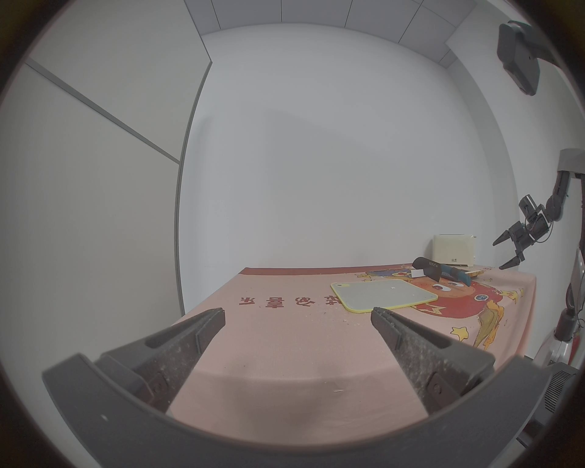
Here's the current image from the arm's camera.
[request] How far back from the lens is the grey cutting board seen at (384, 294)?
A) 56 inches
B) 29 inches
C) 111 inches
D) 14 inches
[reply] D
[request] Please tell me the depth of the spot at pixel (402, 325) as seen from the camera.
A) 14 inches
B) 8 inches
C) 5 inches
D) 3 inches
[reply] D
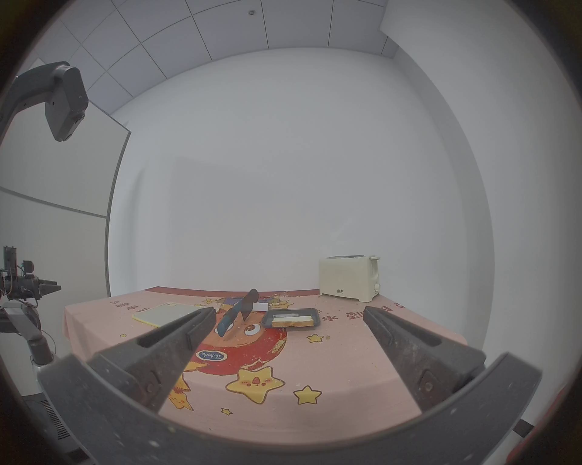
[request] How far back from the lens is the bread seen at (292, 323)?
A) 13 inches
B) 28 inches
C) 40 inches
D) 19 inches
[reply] A
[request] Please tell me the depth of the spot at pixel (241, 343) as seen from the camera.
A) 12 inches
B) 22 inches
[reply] A
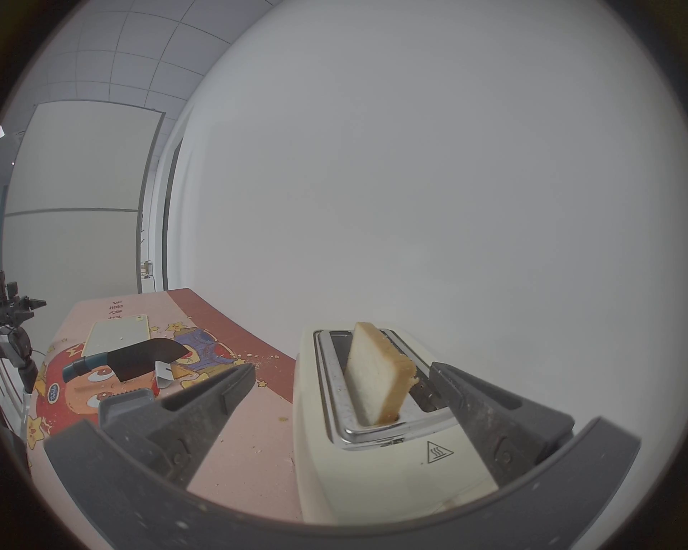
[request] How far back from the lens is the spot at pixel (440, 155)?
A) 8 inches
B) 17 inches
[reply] A
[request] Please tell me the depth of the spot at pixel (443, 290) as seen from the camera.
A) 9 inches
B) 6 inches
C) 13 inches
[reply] A
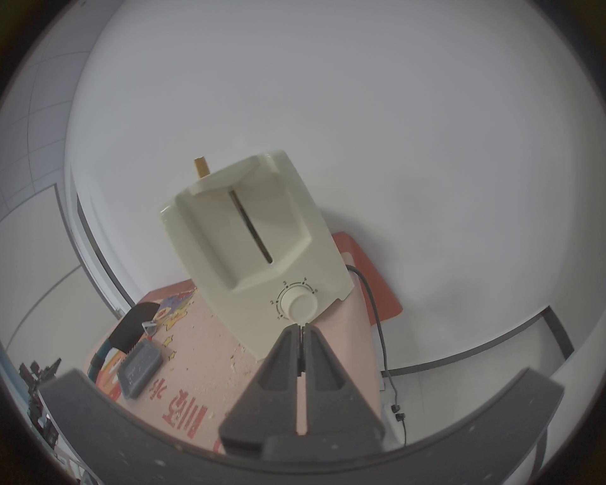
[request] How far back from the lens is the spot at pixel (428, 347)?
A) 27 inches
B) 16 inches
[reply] B
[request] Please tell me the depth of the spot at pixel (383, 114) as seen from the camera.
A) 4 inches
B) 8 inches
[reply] B
